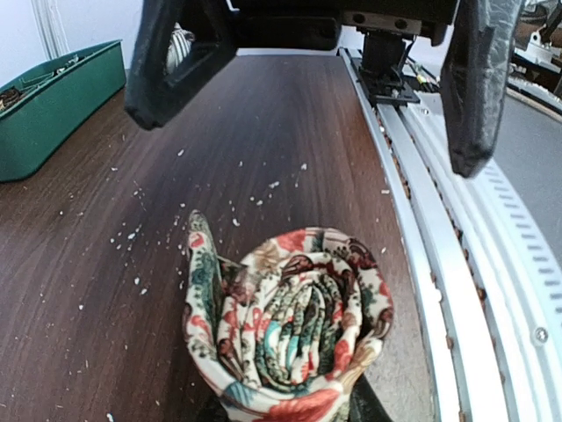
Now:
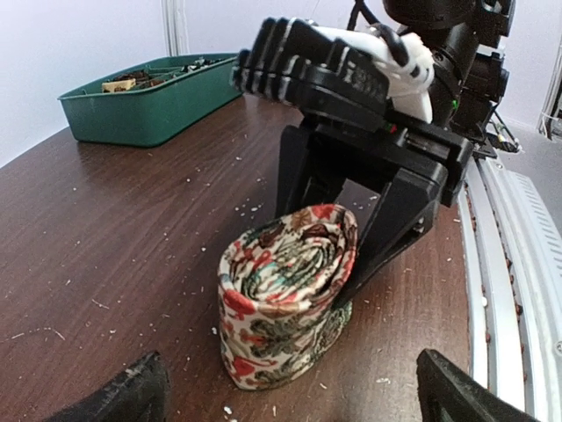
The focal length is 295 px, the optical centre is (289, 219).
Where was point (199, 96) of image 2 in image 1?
[69, 102]
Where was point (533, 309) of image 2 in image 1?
[500, 290]
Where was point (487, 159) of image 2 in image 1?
[410, 105]
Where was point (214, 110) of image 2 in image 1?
[92, 113]
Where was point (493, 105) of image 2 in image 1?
[408, 43]
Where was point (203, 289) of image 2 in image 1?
[88, 362]
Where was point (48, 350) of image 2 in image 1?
out of view
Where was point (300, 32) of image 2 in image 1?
moved
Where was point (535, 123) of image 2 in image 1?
hidden
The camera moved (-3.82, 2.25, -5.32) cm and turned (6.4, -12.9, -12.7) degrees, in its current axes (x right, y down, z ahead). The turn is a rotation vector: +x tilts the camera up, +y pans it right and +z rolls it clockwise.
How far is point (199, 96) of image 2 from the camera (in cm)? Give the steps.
Match in image 1: (69, 102)
Lens distortion: too large to triangulate
Depth by eye ≈ 41.0 cm
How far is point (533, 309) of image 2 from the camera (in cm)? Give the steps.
Match in image 1: (500, 290)
Lens distortion: too large to triangulate
Depth by eye ≈ 16.3 cm
